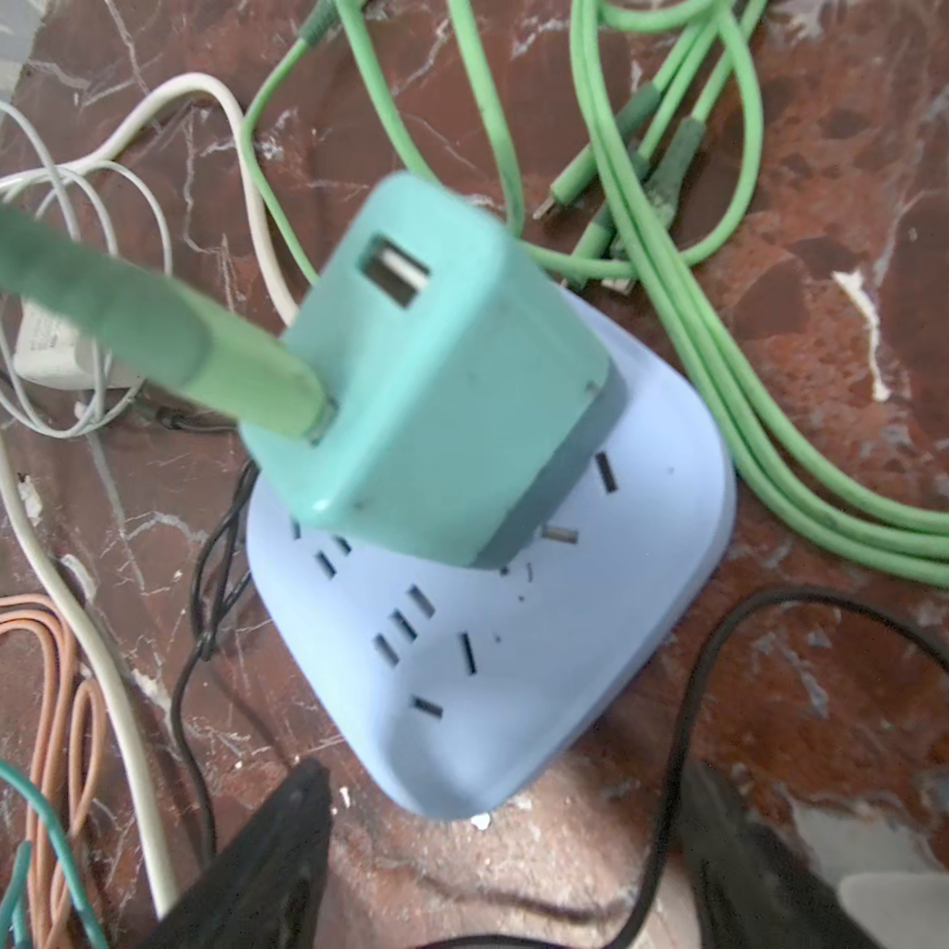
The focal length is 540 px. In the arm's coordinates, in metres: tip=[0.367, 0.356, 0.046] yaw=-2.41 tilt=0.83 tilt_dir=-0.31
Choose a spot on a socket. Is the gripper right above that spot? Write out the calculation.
Socket: at (461, 667)
Spot straight below the gripper: (496, 780)
Offset right in the image ~ -0.007 m
Offset up in the image ~ 0.018 m
Image right, in the arm's axes = (cos(yaw), sin(yaw)) = (cos(-2.41), sin(-2.41)) = (-0.744, -0.668)
Image up, in the arm's axes = (-sin(yaw), cos(yaw)) = (0.668, -0.744)
Move = offset right * image right + offset up * image up = -0.007 * (-0.744, -0.668) + 0.018 * (0.668, -0.744) = (0.017, -0.009) m
Goal = tip + move = (0.367, 0.356) + (0.017, -0.009) = (0.384, 0.347) m
Length of the move = sqrt(0.017**2 + (-0.009)**2) = 0.019 m
Lined up (within 0.02 m)? 0.019 < 0.02, so yes
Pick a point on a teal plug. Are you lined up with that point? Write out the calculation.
Teal plug: at (471, 383)
Spot straight below the gripper: (496, 780)
Offset right in the image ~ 0.017 m (measured parallel to the ground, though from here the point appears left of the landing spot)
Offset up in the image ~ 0.055 m
Image right, in the arm's axes = (cos(yaw), sin(yaw)) = (cos(-2.41), sin(-2.41)) = (-0.744, -0.668)
Image up, in the arm's axes = (-sin(yaw), cos(yaw)) = (0.668, -0.744)
Move = offset right * image right + offset up * image up = 0.017 * (-0.744, -0.668) + 0.055 * (0.668, -0.744) = (0.024, -0.052) m
Goal = tip + move = (0.367, 0.356) + (0.024, -0.052) = (0.391, 0.304) m
Length of the move = sqrt(0.024**2 + (-0.052)**2) = 0.057 m
Lined up (within 0.02 m)? 0.057 >= 0.02, so no
